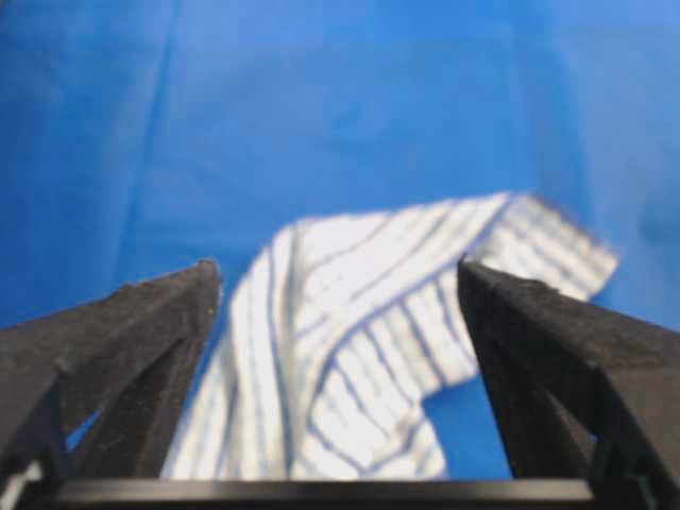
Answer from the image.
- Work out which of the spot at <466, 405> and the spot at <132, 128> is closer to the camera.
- the spot at <466, 405>
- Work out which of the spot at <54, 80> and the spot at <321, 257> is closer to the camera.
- the spot at <321, 257>
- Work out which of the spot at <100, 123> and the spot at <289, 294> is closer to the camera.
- the spot at <289, 294>
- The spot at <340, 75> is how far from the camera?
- about 49.4 cm
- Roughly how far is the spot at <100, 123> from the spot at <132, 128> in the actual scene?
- about 2.5 cm
